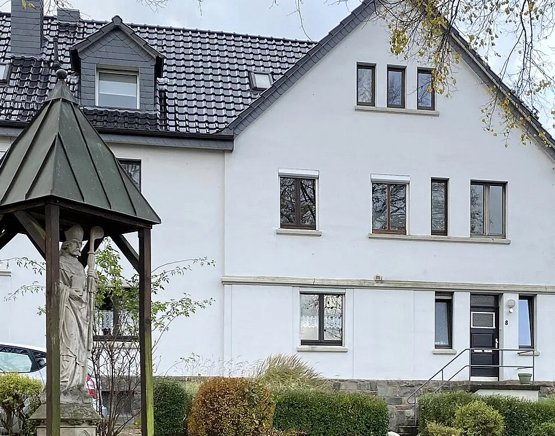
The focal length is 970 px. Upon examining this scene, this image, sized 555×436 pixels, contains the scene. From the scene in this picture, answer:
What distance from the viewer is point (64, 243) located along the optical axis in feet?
34.1

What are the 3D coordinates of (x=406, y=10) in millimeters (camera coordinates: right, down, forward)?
(2287, -3620, 17341)

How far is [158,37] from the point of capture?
93.5 ft

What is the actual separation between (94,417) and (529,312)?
1733 cm

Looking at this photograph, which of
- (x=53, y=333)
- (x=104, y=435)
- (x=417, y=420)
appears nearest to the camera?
(x=53, y=333)

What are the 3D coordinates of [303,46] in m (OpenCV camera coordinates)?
(0.78, -4.91, 28.59)

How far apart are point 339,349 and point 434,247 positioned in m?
3.72

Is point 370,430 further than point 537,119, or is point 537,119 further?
point 537,119

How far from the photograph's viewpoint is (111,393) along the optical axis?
534 inches

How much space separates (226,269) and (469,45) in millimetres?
9642

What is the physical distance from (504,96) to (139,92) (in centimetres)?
960

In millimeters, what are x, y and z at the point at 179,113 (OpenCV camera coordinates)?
(-2468, -2632, 25367)

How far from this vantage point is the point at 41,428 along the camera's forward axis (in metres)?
10.1

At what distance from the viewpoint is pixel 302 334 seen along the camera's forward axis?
2451 cm

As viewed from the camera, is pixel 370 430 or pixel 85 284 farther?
pixel 370 430

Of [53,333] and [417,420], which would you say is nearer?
[53,333]

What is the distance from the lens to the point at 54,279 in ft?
31.7

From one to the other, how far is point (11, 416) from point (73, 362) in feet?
12.8

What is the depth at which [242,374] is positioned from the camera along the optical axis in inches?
901

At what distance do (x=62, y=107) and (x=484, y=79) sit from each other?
55.4 feet

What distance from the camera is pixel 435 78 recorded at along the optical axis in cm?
1741

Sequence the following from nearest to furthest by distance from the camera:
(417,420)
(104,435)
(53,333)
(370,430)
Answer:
(53,333)
(104,435)
(370,430)
(417,420)

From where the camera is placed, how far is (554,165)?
2596 cm
